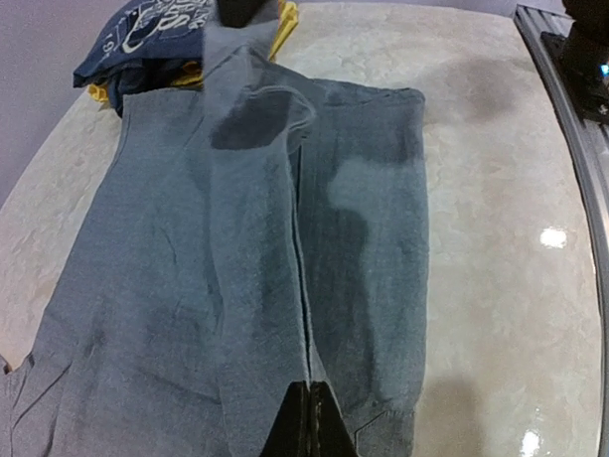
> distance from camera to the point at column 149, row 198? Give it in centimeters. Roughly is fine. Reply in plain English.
Maybe 30cm.
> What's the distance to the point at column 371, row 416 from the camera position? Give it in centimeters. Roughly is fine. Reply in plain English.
Close to 18cm.
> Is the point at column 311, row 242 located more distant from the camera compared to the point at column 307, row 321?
Yes
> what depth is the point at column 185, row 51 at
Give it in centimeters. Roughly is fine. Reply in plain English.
I'd say 30cm.
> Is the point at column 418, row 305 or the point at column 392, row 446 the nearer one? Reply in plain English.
The point at column 392, row 446 is nearer the lens.
